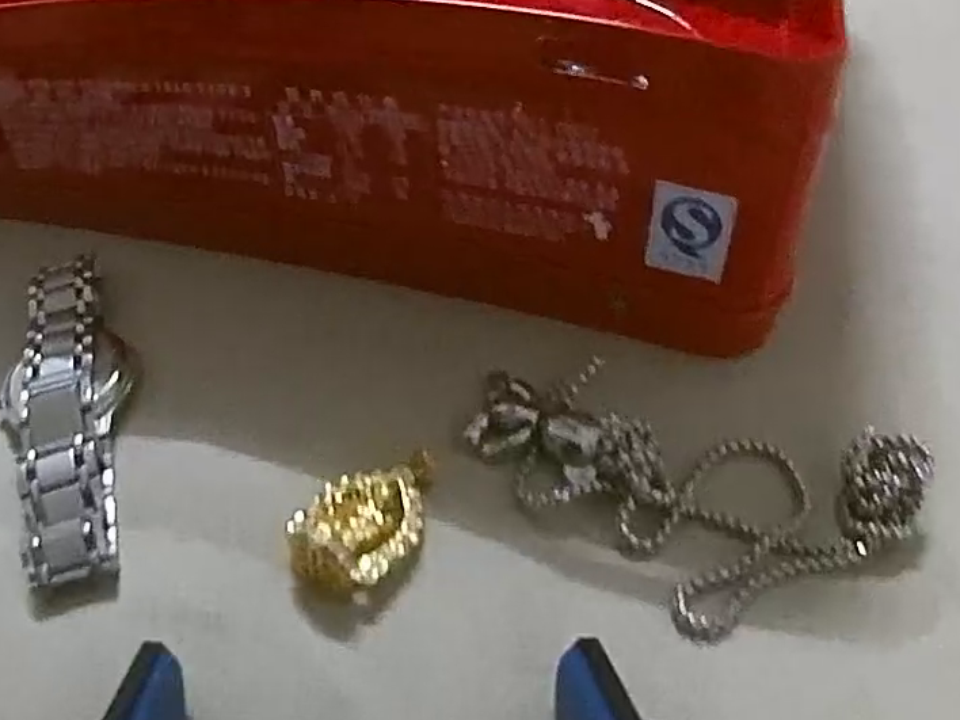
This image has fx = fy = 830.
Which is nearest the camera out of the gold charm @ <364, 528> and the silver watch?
The gold charm.
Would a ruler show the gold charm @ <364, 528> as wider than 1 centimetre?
Yes.
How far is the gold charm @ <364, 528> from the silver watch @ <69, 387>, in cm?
7 centimetres.
